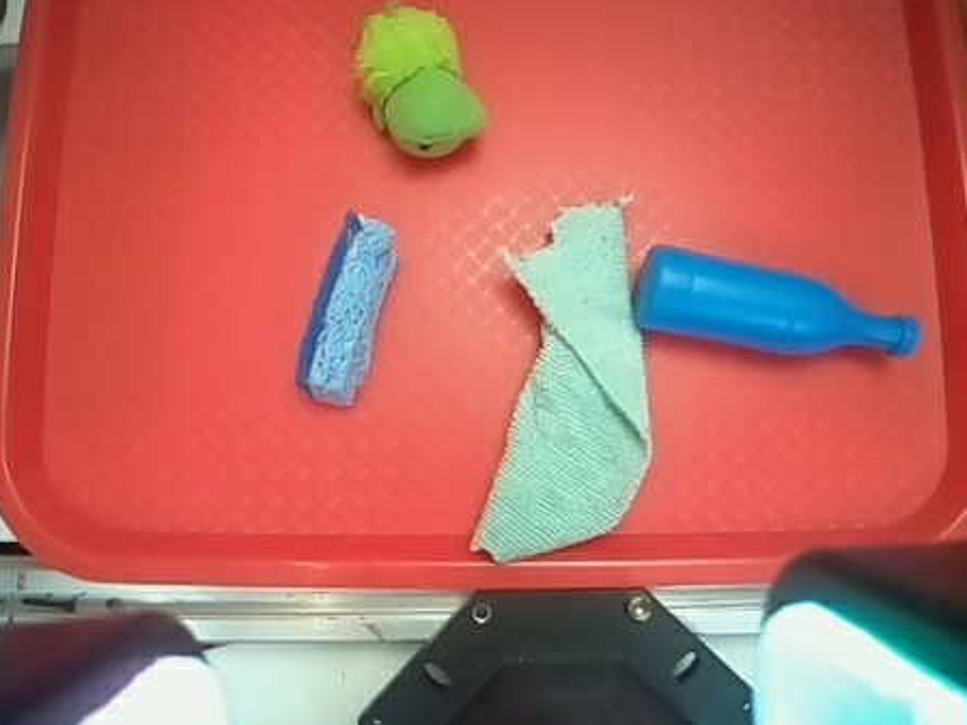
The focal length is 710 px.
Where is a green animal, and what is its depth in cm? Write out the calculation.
Position in the image: (418, 80)
Edge pixels: (364, 100), (458, 63)
Size in pixels = sqrt((458 - 364)^2 + (100 - 63)^2) = 101 px
Physical size: about 4.4 cm
Depth = focal length * physical size / size in pixels = 710 * 4.4 / 101 = 30.9 cm
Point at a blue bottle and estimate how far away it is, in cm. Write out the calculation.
Position in the image: (761, 308)
Edge pixels: (770, 354), (785, 271)
Size in pixels = sqrt((785 - 770)^2 + (354 - 271)^2) = 84 px
Physical size: about 3.4 cm
Depth = focal length * physical size / size in pixels = 710 * 3.4 / 84 = 28.7 cm
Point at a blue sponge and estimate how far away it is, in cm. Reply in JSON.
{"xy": [349, 308], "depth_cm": 29.1}
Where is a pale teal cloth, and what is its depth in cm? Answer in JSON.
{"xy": [578, 392], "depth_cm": 29.6}
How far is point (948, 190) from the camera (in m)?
0.308
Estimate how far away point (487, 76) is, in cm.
31.9
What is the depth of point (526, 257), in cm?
30.3
